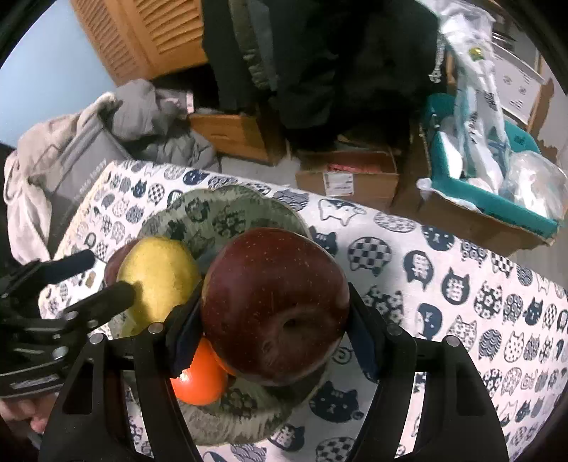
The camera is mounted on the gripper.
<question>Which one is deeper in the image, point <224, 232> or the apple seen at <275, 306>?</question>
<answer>The more distant is point <224, 232>.</answer>
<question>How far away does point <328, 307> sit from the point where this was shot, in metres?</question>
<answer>Roughly 0.086 m.</answer>
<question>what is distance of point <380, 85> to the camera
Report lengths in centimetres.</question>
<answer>The camera is 31.7 cm from point <380, 85>.</answer>
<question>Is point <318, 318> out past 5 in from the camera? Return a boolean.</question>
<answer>False</answer>
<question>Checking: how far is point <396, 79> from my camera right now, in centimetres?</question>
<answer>The camera is 28.6 cm from point <396, 79>.</answer>
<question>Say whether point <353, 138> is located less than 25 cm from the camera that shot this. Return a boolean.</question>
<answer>False</answer>
